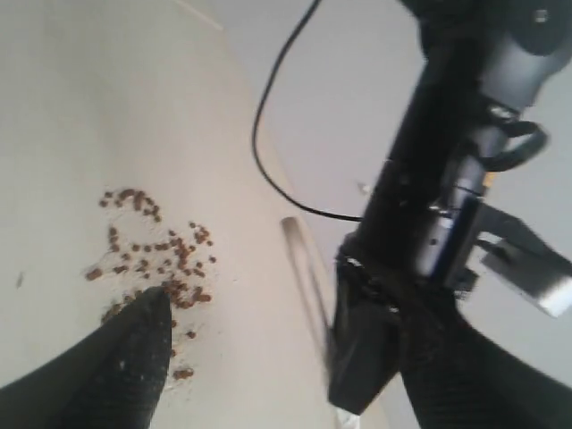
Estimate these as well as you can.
Question: Range to pixel x=140, y=196 in centimeters? Reply in plain English.
Answer: Maybe 52.1 centimetres.

Question: Range to pixel x=189, y=371 in centimeters? Reply in plain English.
Answer: Maybe 43.0 centimetres.

Question: Range to pixel x=367, y=229 in centimeters? Reply in plain English.
Answer: Maybe 24.9 centimetres.

Question: Range to pixel x=311, y=31 in centimeters? Reply in plain English.
Answer: Maybe 87.8 centimetres.

Question: Range to pixel x=392, y=404 in centimeters? Reply in plain English.
Answer: Maybe 64.8 centimetres.

Question: Range to pixel x=68, y=72 in centimeters? Reply in plain English.
Answer: Maybe 55.0 centimetres.

